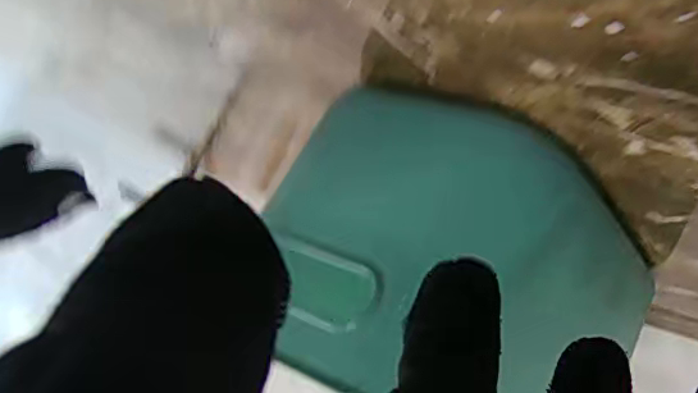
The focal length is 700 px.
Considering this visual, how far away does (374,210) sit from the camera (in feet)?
1.053

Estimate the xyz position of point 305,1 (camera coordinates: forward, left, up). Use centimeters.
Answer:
(33.4, 1.6, 8.4)

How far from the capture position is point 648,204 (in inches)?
13.27

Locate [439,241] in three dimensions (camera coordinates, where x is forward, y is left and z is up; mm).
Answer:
(299, -39, -19)

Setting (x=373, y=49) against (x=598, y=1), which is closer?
(x=598, y=1)

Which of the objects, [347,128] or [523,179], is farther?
[347,128]

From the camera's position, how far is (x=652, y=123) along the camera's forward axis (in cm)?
26.3

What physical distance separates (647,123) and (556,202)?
67 millimetres

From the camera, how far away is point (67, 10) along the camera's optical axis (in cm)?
57.1

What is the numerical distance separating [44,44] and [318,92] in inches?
14.36

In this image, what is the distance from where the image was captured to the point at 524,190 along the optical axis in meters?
0.311

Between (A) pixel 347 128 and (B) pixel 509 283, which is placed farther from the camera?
(A) pixel 347 128

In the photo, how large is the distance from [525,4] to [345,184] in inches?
5.18

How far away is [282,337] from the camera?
309mm

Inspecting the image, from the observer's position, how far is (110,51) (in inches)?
24.27

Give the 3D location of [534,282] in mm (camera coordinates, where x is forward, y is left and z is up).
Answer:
(318, -87, -39)

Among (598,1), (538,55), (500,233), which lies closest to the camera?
(598,1)

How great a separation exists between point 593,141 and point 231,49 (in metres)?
0.234

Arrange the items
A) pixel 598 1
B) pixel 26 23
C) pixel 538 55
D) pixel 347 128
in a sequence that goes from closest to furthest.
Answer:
pixel 598 1 < pixel 538 55 < pixel 347 128 < pixel 26 23

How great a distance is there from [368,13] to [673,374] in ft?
1.452

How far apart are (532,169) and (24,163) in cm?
23.8

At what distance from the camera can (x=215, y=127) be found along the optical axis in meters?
0.689

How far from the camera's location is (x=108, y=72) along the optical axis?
0.684 meters
